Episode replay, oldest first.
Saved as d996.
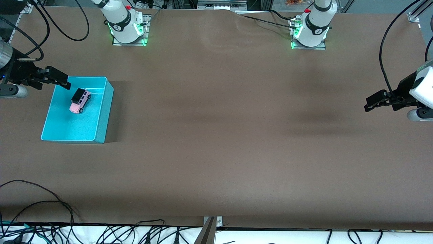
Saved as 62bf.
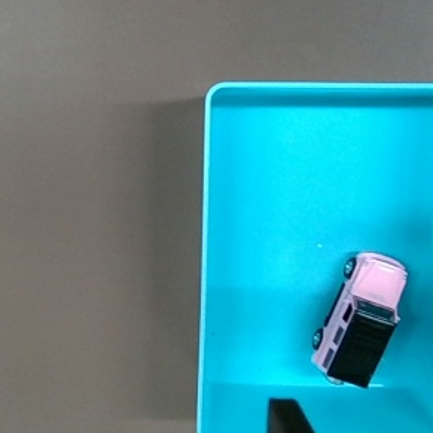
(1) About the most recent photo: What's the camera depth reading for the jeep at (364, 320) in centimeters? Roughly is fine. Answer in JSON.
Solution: {"answer_cm": 54}
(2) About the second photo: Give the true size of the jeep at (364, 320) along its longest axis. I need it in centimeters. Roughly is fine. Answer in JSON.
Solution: {"answer_cm": 13}
